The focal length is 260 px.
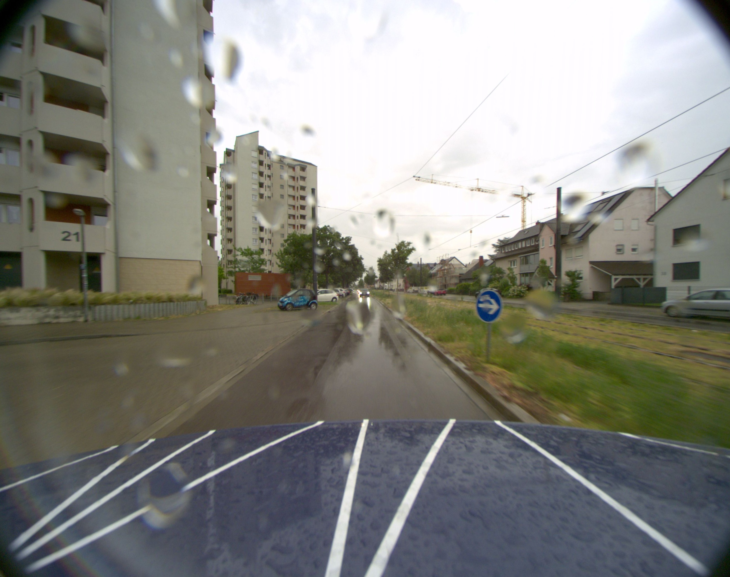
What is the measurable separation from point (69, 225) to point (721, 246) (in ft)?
133

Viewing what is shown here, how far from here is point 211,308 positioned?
19079mm

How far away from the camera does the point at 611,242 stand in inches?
1104

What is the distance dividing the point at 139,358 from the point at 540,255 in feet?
135

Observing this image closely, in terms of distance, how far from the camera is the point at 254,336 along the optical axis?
8.89 metres

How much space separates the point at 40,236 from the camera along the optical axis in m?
11.3

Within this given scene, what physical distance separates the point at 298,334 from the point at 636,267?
3594 cm

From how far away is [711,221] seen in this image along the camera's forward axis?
18.5 m

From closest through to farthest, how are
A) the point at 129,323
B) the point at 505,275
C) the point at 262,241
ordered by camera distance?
the point at 129,323 < the point at 505,275 < the point at 262,241

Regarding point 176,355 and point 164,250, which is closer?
point 176,355

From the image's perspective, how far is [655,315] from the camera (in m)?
14.6

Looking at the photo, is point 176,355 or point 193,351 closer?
point 176,355

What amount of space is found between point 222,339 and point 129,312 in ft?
22.7

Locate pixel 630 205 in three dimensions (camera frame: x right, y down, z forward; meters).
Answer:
(28.80, -9.35, 27.96)

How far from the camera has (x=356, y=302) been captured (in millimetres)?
29653

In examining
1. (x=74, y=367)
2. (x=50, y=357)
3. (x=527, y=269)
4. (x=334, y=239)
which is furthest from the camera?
(x=527, y=269)

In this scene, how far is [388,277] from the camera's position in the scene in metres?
28.8

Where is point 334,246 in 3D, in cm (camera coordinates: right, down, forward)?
(-460, -651, 3703)

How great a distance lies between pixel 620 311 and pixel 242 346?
22743 mm

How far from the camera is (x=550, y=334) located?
379 inches

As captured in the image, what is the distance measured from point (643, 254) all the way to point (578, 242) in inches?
265

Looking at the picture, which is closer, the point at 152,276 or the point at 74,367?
the point at 74,367

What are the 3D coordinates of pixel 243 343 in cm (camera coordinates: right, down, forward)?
(-373, 159, 778)
